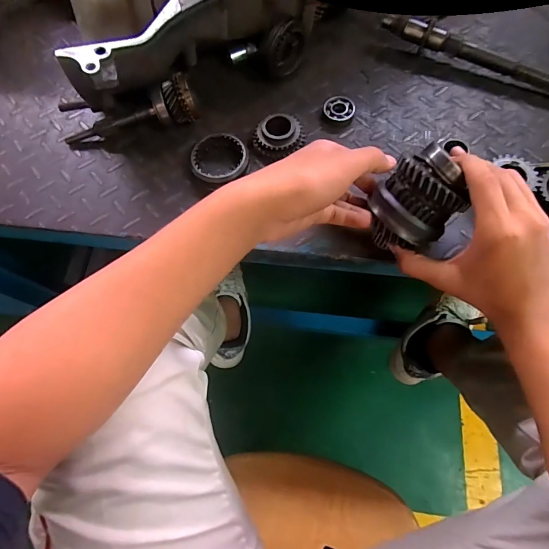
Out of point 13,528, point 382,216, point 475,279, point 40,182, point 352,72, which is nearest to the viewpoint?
point 13,528

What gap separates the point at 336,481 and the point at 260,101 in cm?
57.0

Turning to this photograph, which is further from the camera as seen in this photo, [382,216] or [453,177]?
[382,216]

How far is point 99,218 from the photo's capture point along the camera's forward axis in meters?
0.420

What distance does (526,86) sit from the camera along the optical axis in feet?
1.556

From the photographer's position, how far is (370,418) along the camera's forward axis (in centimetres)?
100.9

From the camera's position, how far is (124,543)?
291 millimetres

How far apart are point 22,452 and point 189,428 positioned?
0.452 feet

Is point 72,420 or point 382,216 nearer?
point 72,420

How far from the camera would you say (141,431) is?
0.289 meters

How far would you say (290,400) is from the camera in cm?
97.8

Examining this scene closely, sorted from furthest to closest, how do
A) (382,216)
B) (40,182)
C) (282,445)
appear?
(282,445), (40,182), (382,216)

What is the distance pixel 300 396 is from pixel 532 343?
0.756m

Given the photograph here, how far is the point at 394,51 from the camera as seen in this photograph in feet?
1.660

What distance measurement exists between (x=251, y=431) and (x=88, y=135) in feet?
2.542

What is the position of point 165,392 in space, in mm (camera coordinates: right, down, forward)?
(-92, 99, 304)

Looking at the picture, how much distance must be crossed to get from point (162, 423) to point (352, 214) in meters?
0.255

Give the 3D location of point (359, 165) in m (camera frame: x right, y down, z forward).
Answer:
(0.066, -0.085, 0.280)

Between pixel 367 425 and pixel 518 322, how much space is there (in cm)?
79.6

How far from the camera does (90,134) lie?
0.458 m

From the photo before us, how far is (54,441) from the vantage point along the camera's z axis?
0.233 m

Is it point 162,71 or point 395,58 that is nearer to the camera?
point 162,71

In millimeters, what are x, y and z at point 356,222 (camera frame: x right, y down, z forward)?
(79, -50, 348)
